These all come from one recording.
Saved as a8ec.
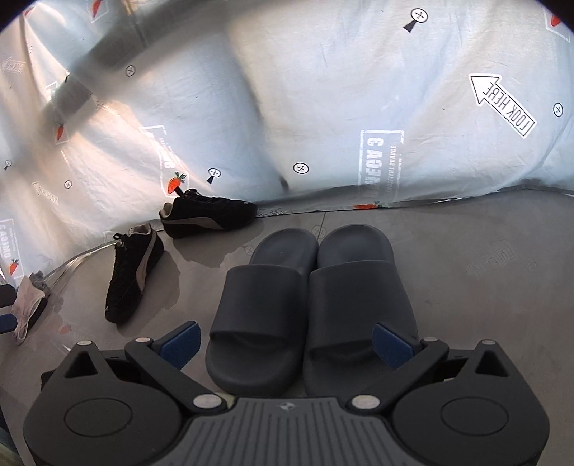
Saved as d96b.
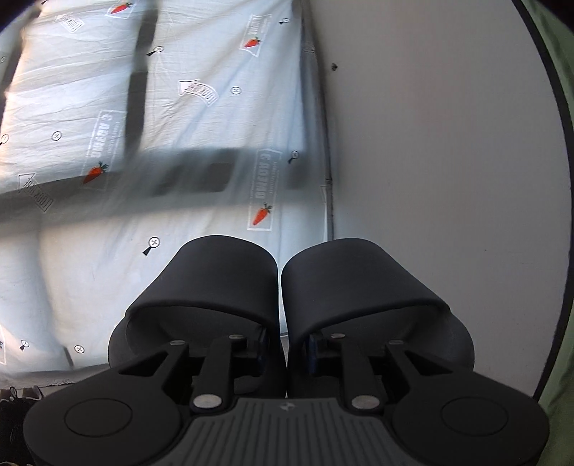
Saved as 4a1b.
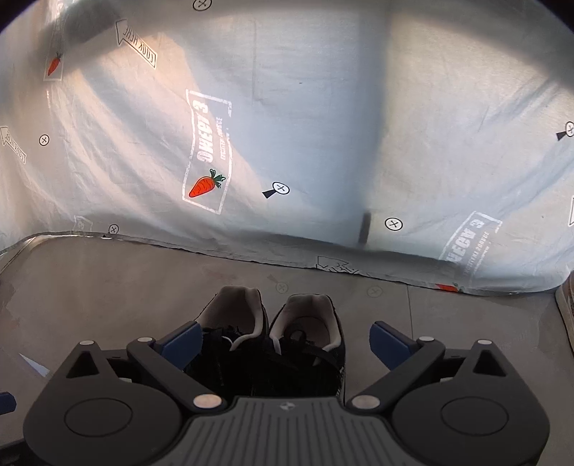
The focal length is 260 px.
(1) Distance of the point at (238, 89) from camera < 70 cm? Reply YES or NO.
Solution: YES
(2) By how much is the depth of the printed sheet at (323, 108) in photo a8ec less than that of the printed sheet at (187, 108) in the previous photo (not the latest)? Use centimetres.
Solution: 19.4 cm
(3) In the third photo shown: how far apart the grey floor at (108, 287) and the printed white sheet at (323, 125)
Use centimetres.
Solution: 43.5 cm
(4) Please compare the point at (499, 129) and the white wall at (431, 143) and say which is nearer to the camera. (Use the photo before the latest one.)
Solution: The point at (499, 129)
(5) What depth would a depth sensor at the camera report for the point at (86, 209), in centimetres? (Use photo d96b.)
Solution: 51.1 cm
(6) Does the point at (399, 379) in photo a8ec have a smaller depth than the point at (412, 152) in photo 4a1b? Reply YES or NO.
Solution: YES
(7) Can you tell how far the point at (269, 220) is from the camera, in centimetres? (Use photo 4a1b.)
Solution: 46.4 cm
